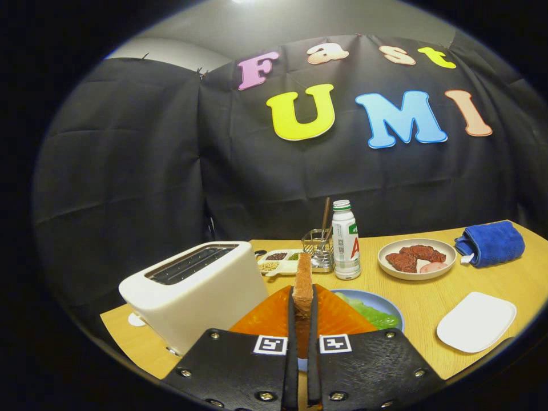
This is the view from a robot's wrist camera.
Q: What is the distance between the camera and the white bottle at (346, 240)?
Options: 10.3 centimeters | 69.0 centimeters | 19.4 centimeters | 36.6 centimeters
A: 36.6 centimeters
Q: Roughly how far is the light wooden table at (448, 285) from the white bottle at (346, 240) in the actual scene?
Options: 27.7 centimeters | 14.8 centimeters
A: 27.7 centimeters
Q: Report the point-to-point distance between the white toaster at (194, 288) and the leafy greens at (374, 314).
Options: 25.5 centimeters | 45.0 centimeters
A: 25.5 centimeters
Q: If you measured from the camera, would the small divided dish at (277, 262) or the leafy greens at (374, 314) be closer?
Options: the small divided dish | the leafy greens
A: the leafy greens
Q: What's the distance from my viewpoint to the white toaster at (194, 288)?
Options: 26.8 centimeters | 17.3 centimeters | 11.1 centimeters | 7.1 centimeters
A: 17.3 centimeters
Q: depth of the light wooden table at (448, 285)
Options: 12.0 centimeters | 20.7 centimeters | 35.6 centimeters | 7.0 centimeters
A: 20.7 centimeters
